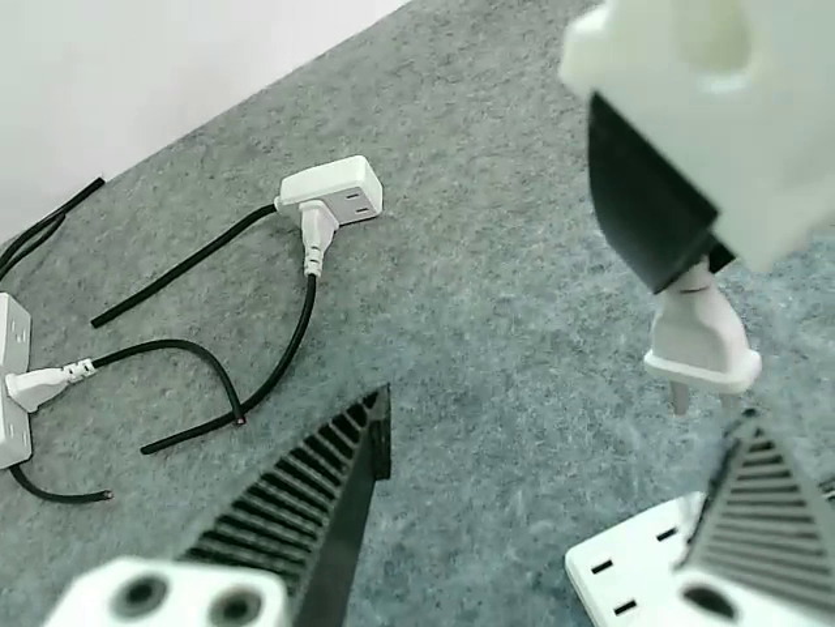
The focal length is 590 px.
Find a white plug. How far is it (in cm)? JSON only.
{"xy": [698, 350], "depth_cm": 12.7}
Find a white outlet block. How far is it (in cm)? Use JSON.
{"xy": [634, 575], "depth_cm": 17.1}
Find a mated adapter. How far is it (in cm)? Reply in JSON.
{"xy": [341, 195], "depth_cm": 29.6}
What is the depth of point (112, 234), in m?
0.38
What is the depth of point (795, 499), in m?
0.09
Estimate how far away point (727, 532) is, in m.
0.08
